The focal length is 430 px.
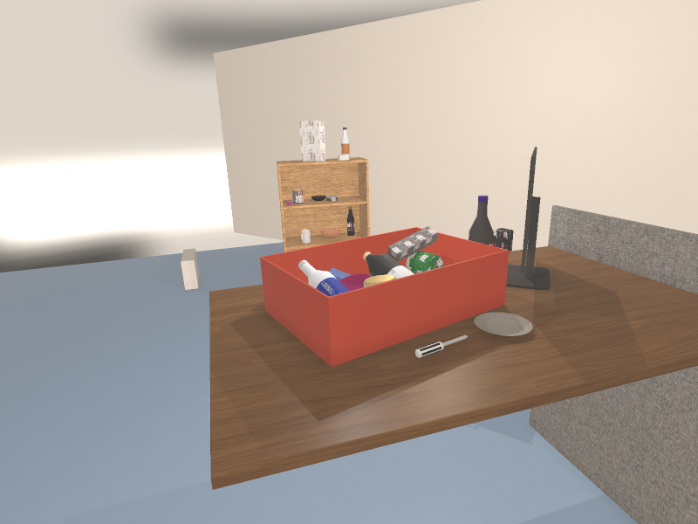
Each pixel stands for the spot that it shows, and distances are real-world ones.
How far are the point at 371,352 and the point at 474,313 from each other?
0.358 m

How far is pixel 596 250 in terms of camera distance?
5.409ft

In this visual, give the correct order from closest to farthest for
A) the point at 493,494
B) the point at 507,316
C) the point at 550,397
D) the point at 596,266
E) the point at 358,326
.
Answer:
the point at 550,397, the point at 358,326, the point at 507,316, the point at 596,266, the point at 493,494

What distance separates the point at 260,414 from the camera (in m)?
0.827

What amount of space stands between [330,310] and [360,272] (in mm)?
531

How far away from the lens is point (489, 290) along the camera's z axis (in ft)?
4.035

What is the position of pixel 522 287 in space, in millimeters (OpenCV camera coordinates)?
(569, 85, 1411)

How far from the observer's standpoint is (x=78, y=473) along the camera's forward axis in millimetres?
1955

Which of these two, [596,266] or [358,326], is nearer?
[358,326]

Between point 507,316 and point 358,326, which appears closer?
point 358,326

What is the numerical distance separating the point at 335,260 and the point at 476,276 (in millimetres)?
451

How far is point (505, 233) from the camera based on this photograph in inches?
87.88

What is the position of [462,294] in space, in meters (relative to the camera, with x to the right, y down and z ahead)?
(0.310, 0.089, 1.170)

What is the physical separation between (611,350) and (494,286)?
0.331 metres

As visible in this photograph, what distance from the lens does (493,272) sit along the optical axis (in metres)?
1.220

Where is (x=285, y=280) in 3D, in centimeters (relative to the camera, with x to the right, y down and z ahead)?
(-16.5, 4.9, 112.0)

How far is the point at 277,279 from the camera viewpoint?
1.167 metres

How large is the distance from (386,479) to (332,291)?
1.190 metres

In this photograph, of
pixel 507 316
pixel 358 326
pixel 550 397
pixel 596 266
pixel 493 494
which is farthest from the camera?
pixel 493 494

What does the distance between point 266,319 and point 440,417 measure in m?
0.617

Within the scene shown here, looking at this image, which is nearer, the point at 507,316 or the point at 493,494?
the point at 507,316

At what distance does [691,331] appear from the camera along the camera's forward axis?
3.567 feet

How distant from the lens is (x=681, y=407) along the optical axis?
140.2cm
